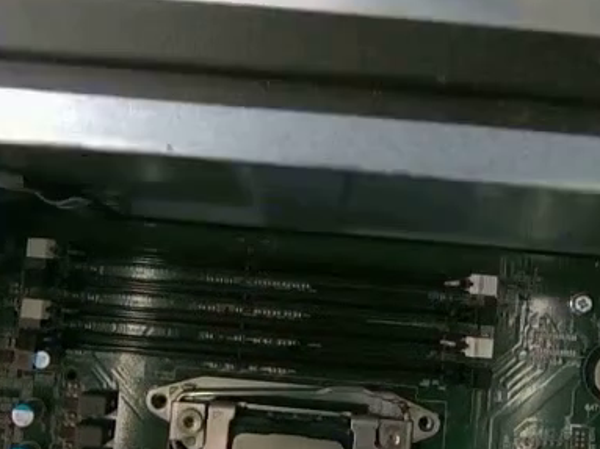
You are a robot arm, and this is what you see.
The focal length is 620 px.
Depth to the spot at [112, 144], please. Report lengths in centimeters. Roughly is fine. It's roughly 7 cm from the lens.
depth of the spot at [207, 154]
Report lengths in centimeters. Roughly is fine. About 7 cm from the camera.
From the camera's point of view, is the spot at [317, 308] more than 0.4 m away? nope
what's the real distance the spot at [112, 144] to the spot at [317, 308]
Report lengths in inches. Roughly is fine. The distance is about 6 in.
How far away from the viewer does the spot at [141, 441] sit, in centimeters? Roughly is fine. Close to 21 cm.
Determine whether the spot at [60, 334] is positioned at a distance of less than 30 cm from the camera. yep
